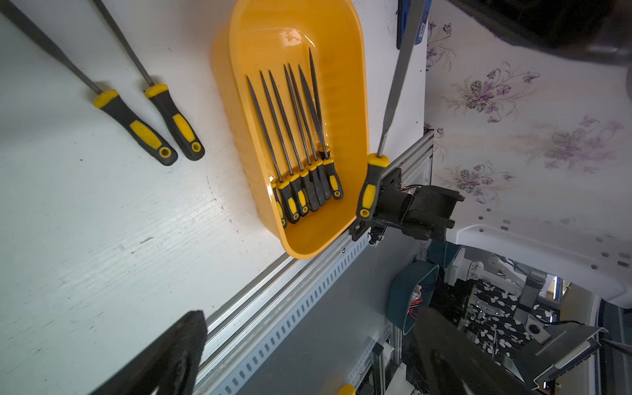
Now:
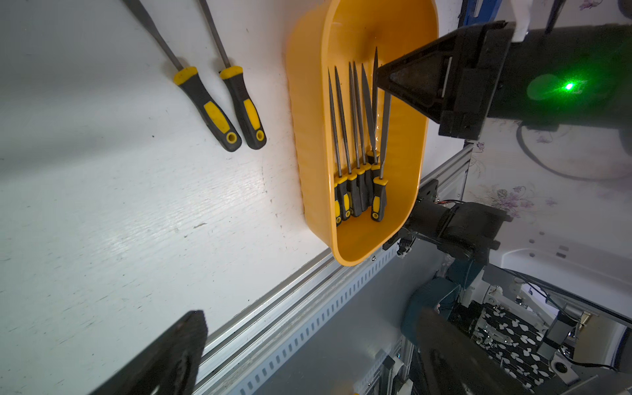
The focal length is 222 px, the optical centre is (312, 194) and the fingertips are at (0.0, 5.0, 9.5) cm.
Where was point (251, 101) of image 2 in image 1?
[181, 115]
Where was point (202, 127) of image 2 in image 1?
[134, 145]
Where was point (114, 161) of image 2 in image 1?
[42, 189]
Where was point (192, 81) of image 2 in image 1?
[113, 103]
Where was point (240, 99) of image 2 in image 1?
[169, 114]
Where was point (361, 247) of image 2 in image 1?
[319, 239]
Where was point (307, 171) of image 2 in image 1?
[251, 174]
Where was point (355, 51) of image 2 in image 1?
[288, 53]
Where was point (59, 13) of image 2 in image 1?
out of view
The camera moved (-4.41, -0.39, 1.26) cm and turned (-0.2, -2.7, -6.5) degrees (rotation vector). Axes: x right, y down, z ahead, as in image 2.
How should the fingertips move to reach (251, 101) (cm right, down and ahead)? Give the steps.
In image 1: (181, 115)
Lens distortion: small
Corrected for the turn = (181, 115) rotated by (0.2, 2.7, 6.5) degrees = (204, 103)
Shift in x = 204 − 251 = -47 px
Pixels from centre = 204 − 312 = -108 px
Depth = (focal length × move right − pixels from centre × move ahead) ÷ shift = (222 × (-4.41) − (-108) × 1.26) ÷ (-47) = (-979.02 − (-136.08)) ÷ (-47) = -842.94 ÷ (-47) = 17.9 cm
Right of the camera ≈ -4.9 cm
Down from the camera ≈ -7.1 cm
From the fingertips = (right, down, depth) − fingertips = (-4.9, -7.1, 17.9) − (0.0, 5.0, 9.5) = (-4.9, -12.1, 8.4) cm
Between the fingers? no
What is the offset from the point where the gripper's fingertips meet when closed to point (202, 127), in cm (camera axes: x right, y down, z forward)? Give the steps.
In image 1: (134, 145)
Lens distortion: small
Corrected for the turn = (134, 145) rotated by (0.2, 2.7, 6.5) degrees = (157, 127)
Shift in x = 157 − 202 = -45 px
Pixels from centre = 157 − 312 = -155 px
Depth = (focal length × move right − pixels from centre × move ahead) ÷ shift = (222 × (-4.41) − (-155) × 1.26) ÷ (-45) = (-979.02 − (-195.3)) ÷ (-45) = -783.72 ÷ (-45) = 17.4 cm
Right of the camera ≈ -8.6 cm
Down from the camera ≈ -4.9 cm
From the fingertips = (right, down, depth) − fingertips = (-8.6, -4.9, 17.4) − (0.0, 5.0, 9.5) = (-8.6, -9.9, 7.9) cm
Between the fingers? no
